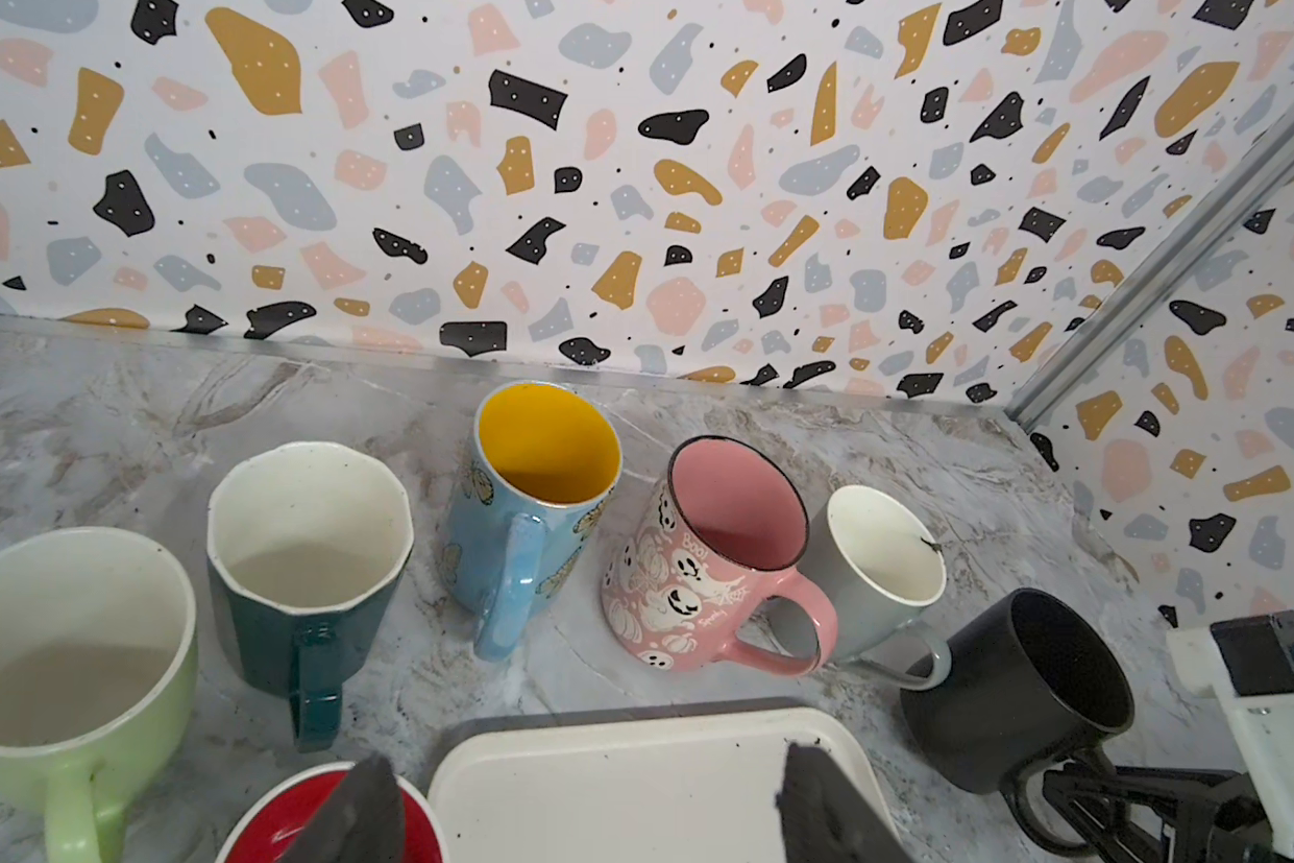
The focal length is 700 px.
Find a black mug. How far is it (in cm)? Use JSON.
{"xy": [1027, 704], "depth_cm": 38.3}
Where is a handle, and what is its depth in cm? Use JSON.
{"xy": [506, 613], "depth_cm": 33.8}
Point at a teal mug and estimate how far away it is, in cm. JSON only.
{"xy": [311, 508], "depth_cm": 34.5}
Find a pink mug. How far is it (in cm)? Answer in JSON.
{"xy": [665, 582], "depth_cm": 39.3}
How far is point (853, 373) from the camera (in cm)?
74.0
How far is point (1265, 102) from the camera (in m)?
0.62
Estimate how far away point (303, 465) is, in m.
0.33
